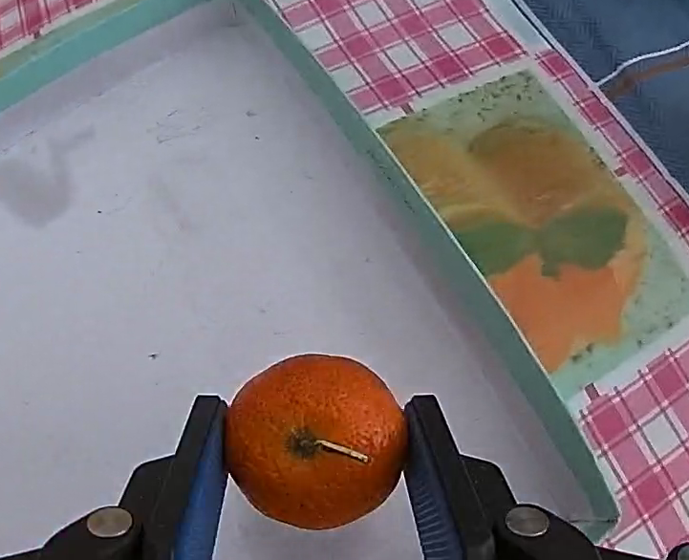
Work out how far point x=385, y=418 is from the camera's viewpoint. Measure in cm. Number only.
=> 10.5
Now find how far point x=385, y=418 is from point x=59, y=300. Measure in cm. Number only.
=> 12.8
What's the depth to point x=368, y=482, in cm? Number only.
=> 10.1
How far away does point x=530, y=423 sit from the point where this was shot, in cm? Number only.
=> 15.2
